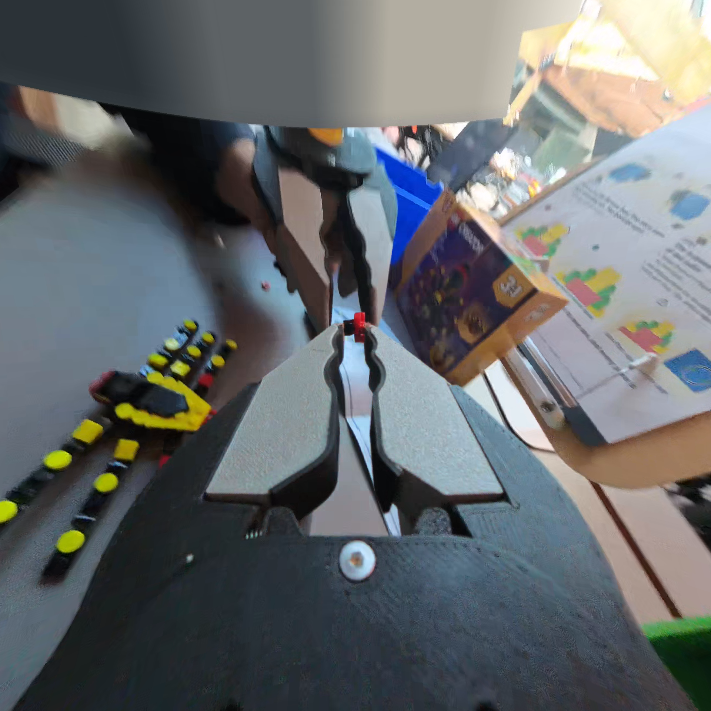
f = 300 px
* **the spot at <470, 150>-the spot at <696, 195> closer to camera:** The spot at <696, 195>.
* **the spot at <599, 74>-the instruction board @ <623, 307> closer to camera:** The instruction board @ <623, 307>.
* **the spot at <210, 170>-the spot at <223, 390> closer to camera:** The spot at <223, 390>.
* **the spot at <407, 275>-the spot at <179, 229> closer to camera:** The spot at <179, 229>.
* **point-to-point distance the spot at <599, 74>–the instruction board @ <623, 307>:** 713.7 cm.
